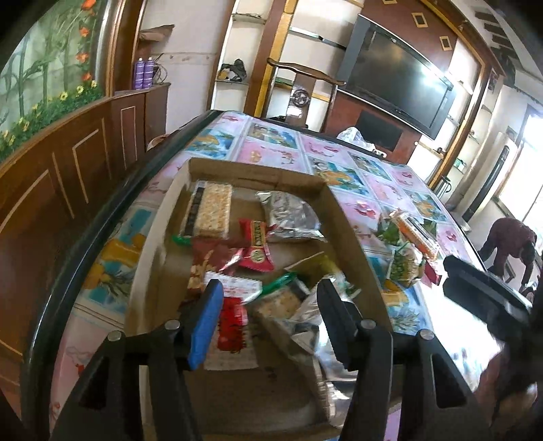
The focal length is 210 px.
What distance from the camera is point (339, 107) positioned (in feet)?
4.650

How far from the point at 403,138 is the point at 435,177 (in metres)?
0.773

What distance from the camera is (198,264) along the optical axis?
15.0 cm

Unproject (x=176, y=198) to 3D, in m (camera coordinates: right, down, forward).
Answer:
(-0.108, -0.034, 0.219)

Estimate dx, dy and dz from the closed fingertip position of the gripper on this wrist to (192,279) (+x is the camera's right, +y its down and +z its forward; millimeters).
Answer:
(-57, 3, 14)

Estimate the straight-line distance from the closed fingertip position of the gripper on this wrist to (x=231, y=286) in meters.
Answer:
0.028

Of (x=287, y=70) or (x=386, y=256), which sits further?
(x=287, y=70)

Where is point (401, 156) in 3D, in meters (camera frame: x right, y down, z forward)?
(1.336, -0.738, 1.740)

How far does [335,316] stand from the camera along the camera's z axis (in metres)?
0.084

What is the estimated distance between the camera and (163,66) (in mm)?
1080

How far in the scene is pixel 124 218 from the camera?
20.0 centimetres

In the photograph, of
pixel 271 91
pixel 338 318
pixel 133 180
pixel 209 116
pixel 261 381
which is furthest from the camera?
pixel 271 91

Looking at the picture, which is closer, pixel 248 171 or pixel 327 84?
pixel 248 171

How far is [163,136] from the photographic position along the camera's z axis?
2.893ft

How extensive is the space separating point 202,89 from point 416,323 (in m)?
1.737

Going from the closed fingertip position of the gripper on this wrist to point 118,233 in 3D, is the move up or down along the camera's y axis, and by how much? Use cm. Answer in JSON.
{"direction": "up", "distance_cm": 2.9}

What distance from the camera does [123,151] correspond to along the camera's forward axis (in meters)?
1.031

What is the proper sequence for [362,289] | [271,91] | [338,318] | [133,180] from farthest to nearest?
[271,91], [133,180], [362,289], [338,318]

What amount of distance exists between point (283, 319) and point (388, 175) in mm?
584

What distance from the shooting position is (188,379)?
4.49 inches

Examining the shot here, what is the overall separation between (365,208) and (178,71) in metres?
1.657

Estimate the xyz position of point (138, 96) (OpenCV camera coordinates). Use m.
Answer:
(-0.807, -0.806, 0.898)

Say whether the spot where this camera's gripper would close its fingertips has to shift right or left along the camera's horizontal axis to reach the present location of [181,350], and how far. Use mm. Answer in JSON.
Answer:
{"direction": "left", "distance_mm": 32}

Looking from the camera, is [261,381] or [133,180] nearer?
[261,381]

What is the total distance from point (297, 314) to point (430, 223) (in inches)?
15.08

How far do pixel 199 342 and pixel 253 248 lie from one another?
0.130 metres

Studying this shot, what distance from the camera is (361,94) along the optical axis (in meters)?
1.249
